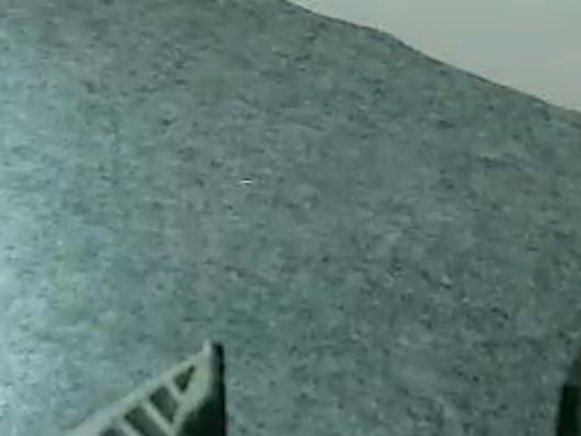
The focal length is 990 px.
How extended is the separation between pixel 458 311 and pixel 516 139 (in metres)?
0.10

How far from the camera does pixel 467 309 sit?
13.54 inches

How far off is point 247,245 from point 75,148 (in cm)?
7.5

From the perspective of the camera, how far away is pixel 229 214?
0.36 metres

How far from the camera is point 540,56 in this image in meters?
0.53

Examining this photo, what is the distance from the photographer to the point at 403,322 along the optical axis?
336mm

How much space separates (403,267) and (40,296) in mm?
124

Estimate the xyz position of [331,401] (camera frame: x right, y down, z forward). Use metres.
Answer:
(0.013, 0.057, 0.309)

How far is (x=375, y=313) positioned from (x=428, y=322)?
1.9 centimetres

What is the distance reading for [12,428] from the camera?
11.28 inches

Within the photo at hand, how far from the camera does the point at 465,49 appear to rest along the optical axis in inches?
21.42

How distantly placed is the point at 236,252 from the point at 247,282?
0.54 inches

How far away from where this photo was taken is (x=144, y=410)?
109mm

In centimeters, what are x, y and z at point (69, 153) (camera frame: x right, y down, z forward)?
(-8.0, -2.4, 36.5)

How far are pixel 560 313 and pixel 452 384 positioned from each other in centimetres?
5.5

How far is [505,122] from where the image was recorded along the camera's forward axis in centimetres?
41.6

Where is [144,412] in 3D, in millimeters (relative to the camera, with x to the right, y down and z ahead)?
(-16, 21, 108)

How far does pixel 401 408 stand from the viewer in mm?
312
